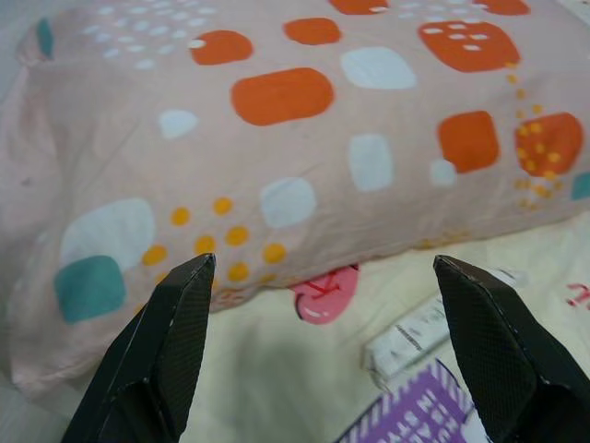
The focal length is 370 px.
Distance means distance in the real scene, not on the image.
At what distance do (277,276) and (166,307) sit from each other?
20.9cm

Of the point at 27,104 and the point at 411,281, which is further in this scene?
the point at 27,104

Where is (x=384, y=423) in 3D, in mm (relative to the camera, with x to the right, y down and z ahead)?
(70, 155, 294)

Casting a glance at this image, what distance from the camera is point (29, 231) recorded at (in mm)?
338

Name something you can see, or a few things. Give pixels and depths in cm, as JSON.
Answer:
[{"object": "blanket", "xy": [277, 370], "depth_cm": 30.3}]

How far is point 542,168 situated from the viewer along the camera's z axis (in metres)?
0.343

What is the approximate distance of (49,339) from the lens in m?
0.264

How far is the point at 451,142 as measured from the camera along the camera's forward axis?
0.307 meters

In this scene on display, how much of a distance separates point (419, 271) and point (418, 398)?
106 mm

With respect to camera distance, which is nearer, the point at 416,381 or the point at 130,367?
the point at 130,367

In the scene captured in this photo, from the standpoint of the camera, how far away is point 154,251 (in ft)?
0.832

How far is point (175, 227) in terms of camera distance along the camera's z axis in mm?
254

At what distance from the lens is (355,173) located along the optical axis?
0.925ft

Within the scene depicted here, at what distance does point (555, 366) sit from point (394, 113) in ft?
0.844

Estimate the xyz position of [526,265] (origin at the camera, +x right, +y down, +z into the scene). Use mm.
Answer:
(229, 43, 373)

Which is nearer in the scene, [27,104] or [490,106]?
[490,106]

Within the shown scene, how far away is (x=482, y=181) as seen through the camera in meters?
0.323

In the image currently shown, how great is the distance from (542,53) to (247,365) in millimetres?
389
